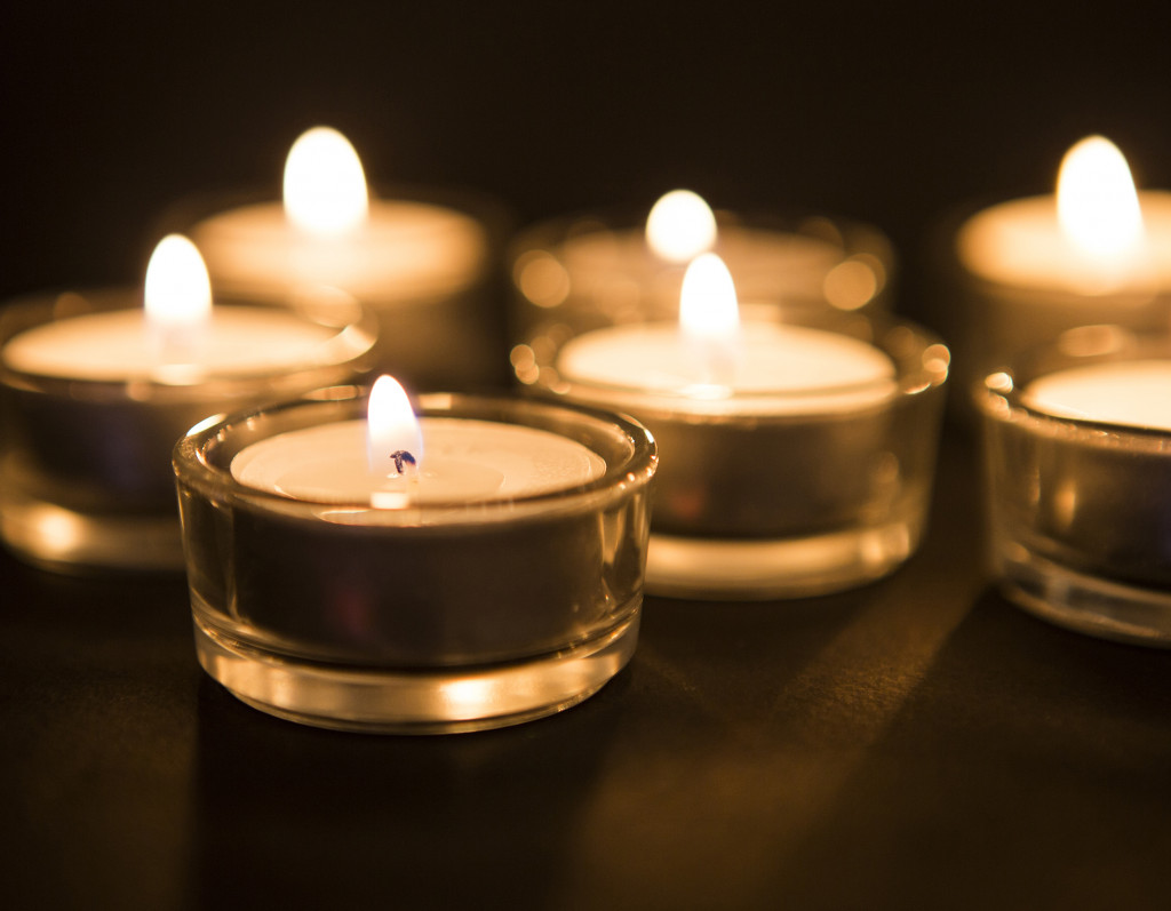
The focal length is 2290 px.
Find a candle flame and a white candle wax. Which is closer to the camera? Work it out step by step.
Candle flame: pixel (710, 318), depth ≈ 29.2 cm
White candle wax: pixel (436, 478), depth ≈ 24.2 cm
Depths: 24.2 < 29.2
Closer: white candle wax
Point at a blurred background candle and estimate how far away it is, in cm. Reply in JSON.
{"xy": [766, 437], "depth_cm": 25.9}
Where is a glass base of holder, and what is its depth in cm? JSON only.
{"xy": [413, 687], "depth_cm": 22.5}
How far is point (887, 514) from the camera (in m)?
0.271
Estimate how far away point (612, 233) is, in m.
0.377
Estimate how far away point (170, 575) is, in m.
0.269
